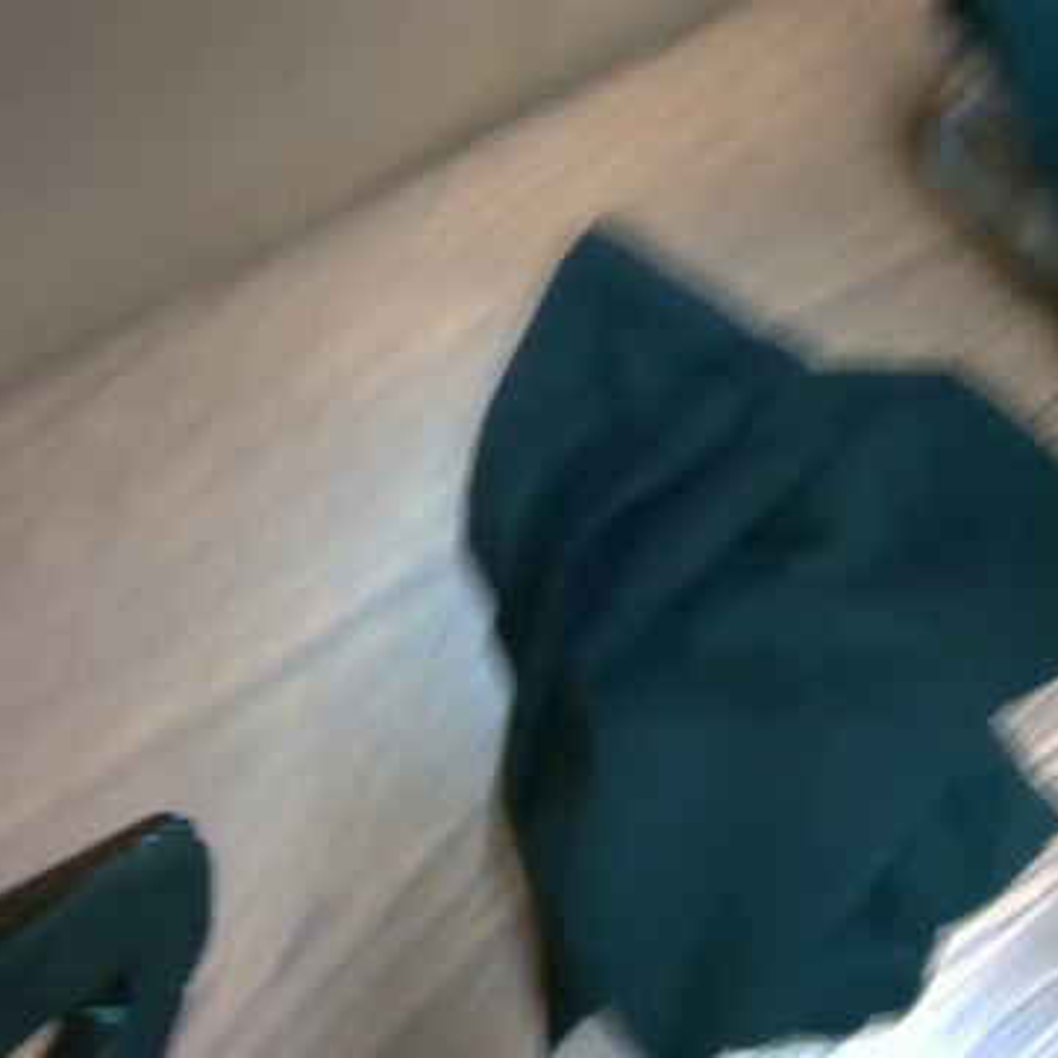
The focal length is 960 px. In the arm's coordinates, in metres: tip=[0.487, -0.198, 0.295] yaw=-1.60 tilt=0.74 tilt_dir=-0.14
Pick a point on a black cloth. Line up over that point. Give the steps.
Black cloth: at (797, 556)
Going straight down, the gripper lands at: (587, 824)
Offset right in the image ≈ 0.085 m
Offset up in the image ≈ 0.106 m
Image right, in the arm's axes = (cos(yaw), sin(yaw)) = (cos(-1.60), sin(-1.60)) = (-0.029, -1.000)
Image up, in the arm's axes = (-sin(yaw), cos(yaw)) = (1.000, -0.029)
Move = offset right × image right + offset up × image up = 0.085 × (-0.029, -1.000) + 0.106 × (1.000, -0.029) = (0.104, -0.088) m
Target = tip + move = (0.487, -0.198) + (0.104, -0.088) = (0.591, -0.286) m
Length of the move = √(0.104² + (-0.088)²) = 0.136 m
Lined up to begin with (within 0.02 m)? 0.136 ≥ 0.02, so no
